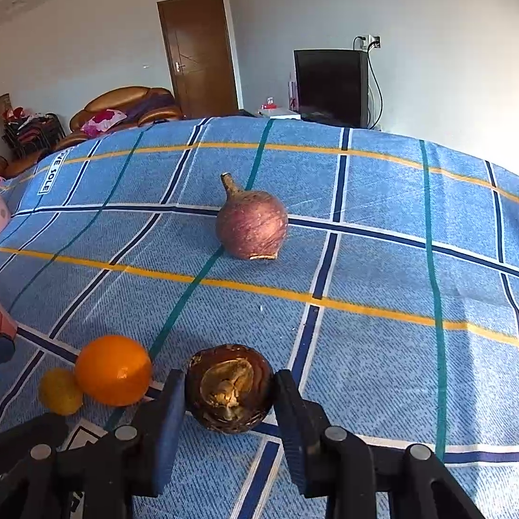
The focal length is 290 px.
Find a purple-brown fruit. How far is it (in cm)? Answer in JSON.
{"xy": [251, 223], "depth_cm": 17.3}
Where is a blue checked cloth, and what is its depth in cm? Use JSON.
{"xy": [407, 300], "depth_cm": 15.4}
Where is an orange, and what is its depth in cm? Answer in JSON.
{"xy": [112, 368], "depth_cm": 12.0}
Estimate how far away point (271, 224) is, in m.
0.174
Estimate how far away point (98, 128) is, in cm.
263.3
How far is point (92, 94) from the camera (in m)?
2.881
